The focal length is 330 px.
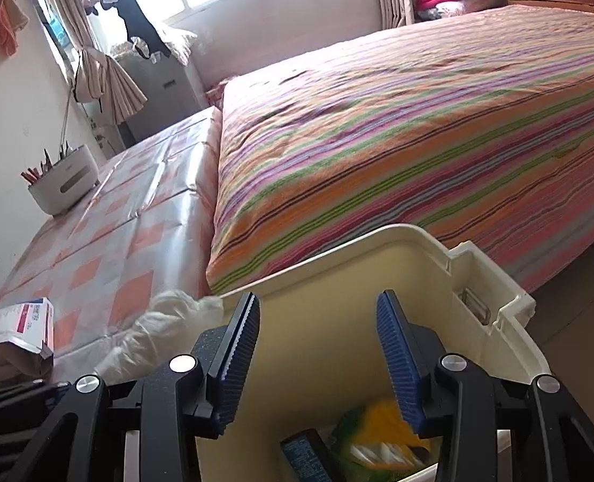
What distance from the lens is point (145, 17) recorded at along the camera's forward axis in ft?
4.786

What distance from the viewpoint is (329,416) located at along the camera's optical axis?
0.315m

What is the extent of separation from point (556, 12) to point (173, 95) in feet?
7.887

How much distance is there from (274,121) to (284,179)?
0.244m

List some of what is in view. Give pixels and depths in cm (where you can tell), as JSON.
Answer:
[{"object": "bin", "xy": [399, 232], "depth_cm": 22.9}, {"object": "white pen holder", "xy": [63, 187], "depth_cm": 68.8}, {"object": "yellow-green wrapper", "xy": [383, 437]}, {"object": "dark blue packet", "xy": [308, 465], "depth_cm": 27.4}, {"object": "tissue wad", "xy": [165, 326], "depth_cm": 14.8}, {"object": "red-and-white medicine box", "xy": [29, 320]}]

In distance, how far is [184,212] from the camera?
1.348ft

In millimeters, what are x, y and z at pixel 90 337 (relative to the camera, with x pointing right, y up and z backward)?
(-203, -97, -267)

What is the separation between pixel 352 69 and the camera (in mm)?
713

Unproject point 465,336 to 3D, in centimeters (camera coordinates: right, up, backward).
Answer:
(11.1, -6.5, -19.3)

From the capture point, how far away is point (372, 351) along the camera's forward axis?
276 mm

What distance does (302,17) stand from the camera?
2.290 metres

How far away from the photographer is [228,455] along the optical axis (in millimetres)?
214

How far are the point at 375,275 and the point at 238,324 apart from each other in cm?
15.6

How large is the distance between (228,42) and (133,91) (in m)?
1.094

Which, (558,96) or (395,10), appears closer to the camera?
(558,96)

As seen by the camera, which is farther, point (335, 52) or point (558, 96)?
point (335, 52)

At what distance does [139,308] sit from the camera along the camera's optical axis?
0.276 m

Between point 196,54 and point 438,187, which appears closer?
point 438,187
